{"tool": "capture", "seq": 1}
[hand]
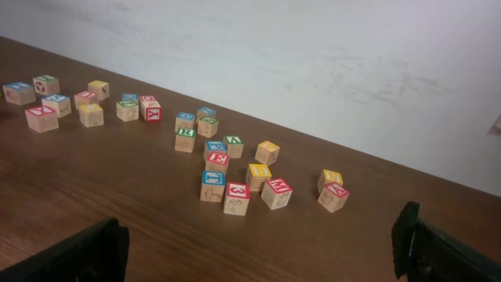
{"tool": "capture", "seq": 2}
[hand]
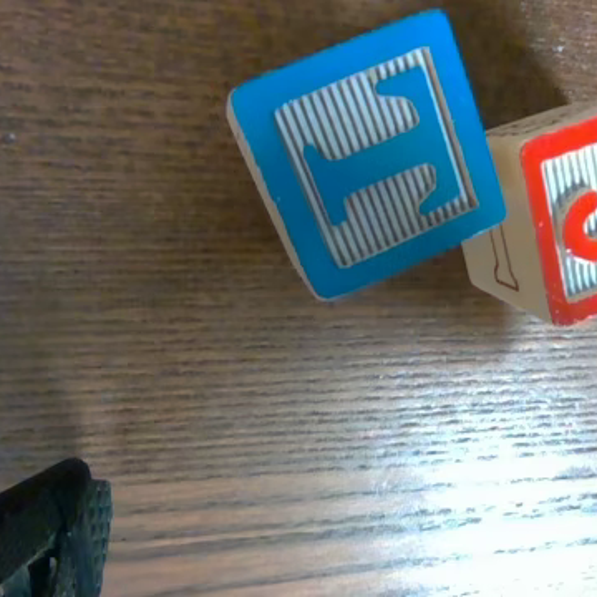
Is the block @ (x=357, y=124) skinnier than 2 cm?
no

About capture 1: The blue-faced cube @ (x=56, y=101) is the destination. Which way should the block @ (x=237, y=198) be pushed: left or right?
left

